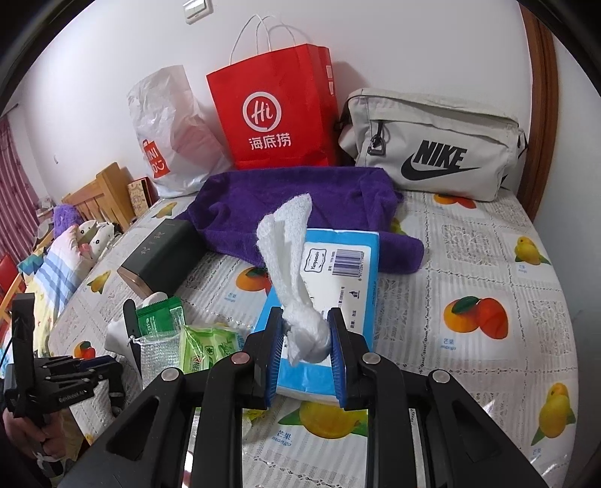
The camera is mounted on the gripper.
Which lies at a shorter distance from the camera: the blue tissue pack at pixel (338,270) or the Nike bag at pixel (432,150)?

the blue tissue pack

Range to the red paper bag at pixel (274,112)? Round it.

37 cm

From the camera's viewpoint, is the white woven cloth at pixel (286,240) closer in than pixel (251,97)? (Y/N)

Y

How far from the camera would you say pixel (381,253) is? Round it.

24 cm

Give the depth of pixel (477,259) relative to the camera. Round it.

24 cm

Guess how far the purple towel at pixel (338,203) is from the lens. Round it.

37 cm

